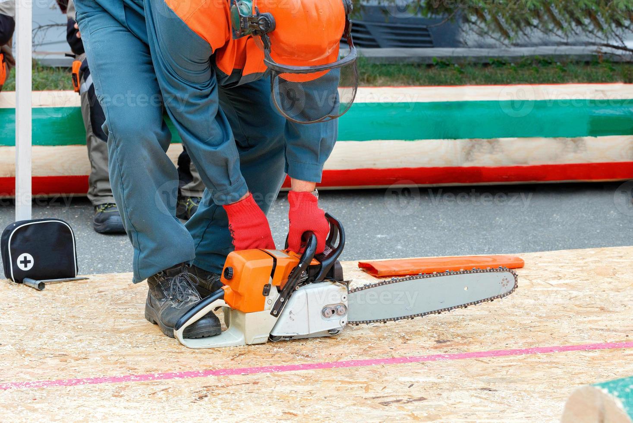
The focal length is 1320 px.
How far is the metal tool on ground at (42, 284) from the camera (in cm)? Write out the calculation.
Edge pixels: (22, 280), (89, 278)
True size ≈ 25.4 cm
Size in the image = sqrt((89 - 22)^2 + (280 - 278)^2) = 67 px
Depth = focal length * true size / size in the image = 1320 * 25.4 / 67 = 500.4 cm
